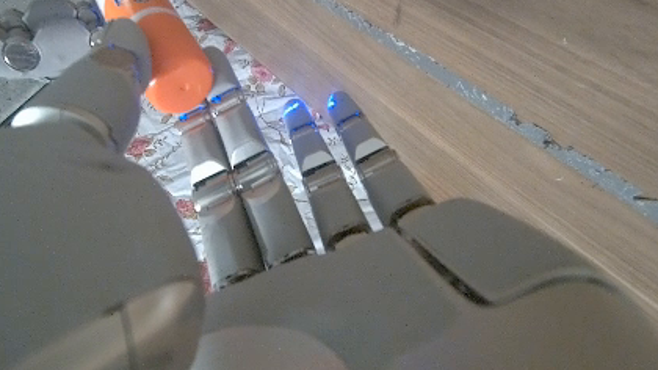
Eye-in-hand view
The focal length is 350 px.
Between point (602, 163) and point (278, 93), the nearer to the camera turns out to be point (602, 163).
Depth comparison of point (591, 66) and point (580, 163): the farther is point (580, 163).
In camera coordinates, point (357, 50) has a depth of thirty-six centimetres.
Seen from the camera, point (564, 13) lies at a depth of nineteen centimetres.
The range from the camera to point (608, 39) is nineteen centimetres.
Point (580, 163) and point (564, 13) are eleven centimetres apart.
